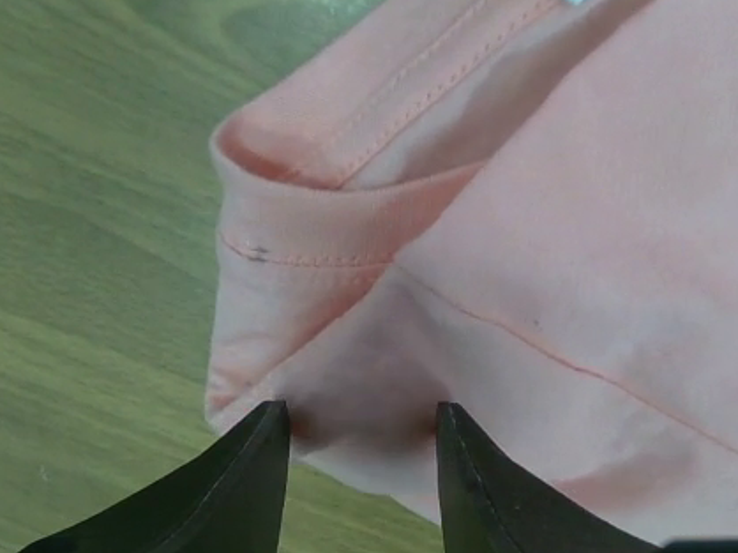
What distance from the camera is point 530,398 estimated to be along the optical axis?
15.9 centimetres

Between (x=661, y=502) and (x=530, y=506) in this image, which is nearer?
(x=530, y=506)

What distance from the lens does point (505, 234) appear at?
150 mm

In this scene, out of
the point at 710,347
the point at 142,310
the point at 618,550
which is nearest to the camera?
the point at 618,550

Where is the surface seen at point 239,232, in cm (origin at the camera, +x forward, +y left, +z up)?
(15.6, 2.9, 1.0)

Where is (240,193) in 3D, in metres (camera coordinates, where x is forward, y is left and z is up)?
(0.153, 0.028, 0.018)

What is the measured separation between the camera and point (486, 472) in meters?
0.10

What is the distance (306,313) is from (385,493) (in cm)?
5.3

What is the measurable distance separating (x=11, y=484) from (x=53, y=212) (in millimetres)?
89

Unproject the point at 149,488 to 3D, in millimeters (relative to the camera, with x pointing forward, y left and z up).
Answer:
(95, 31, -30)

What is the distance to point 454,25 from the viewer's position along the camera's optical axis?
0.14m

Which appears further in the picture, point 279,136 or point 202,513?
point 279,136

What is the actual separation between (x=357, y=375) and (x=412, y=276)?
27 mm

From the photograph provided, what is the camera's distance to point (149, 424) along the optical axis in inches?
7.52

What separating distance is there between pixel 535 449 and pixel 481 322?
35 millimetres

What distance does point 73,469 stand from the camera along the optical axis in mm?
201

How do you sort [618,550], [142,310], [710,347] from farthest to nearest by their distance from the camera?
[142,310] → [710,347] → [618,550]

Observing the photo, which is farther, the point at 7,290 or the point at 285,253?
the point at 7,290

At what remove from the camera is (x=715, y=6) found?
0.445ft

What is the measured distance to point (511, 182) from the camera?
148 millimetres

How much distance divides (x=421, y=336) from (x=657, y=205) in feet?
0.19

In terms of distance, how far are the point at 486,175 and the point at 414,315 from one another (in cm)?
3.5

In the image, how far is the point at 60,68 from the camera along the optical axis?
0.546 ft
